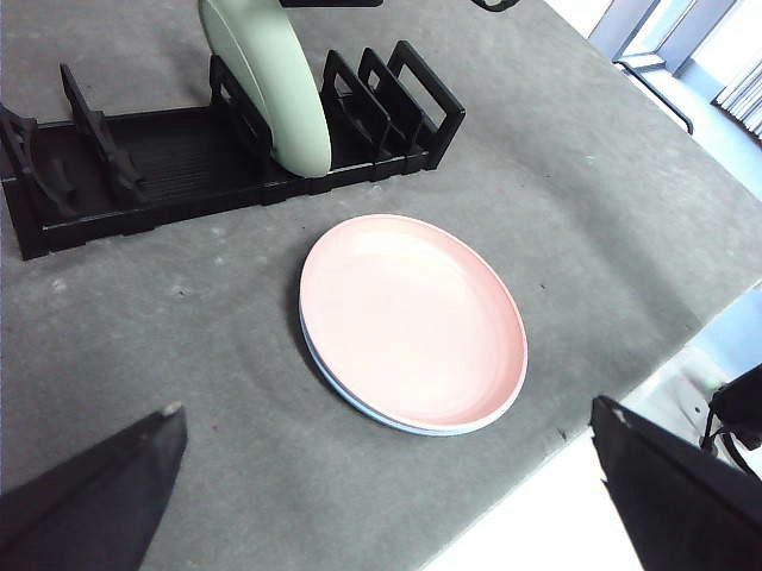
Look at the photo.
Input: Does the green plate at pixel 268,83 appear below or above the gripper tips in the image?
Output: above
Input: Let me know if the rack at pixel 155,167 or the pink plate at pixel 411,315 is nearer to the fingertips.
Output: the pink plate
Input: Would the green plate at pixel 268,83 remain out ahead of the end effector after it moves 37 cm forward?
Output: no
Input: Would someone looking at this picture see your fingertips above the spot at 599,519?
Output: yes
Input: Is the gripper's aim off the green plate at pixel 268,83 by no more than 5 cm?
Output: no
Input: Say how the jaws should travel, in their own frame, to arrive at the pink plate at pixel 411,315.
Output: 1.8 cm to the right / 11.7 cm down / 32.5 cm forward
